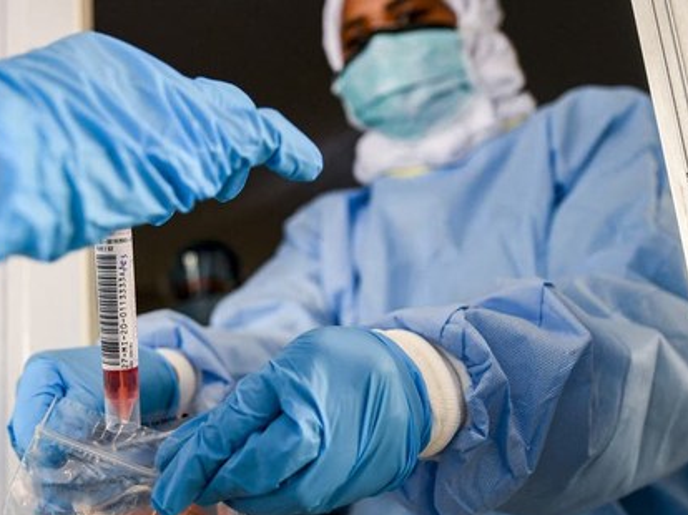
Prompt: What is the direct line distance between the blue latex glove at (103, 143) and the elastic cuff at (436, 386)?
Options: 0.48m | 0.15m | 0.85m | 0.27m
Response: 0.27m

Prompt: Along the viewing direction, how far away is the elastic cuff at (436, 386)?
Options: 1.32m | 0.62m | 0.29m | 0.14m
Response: 0.62m

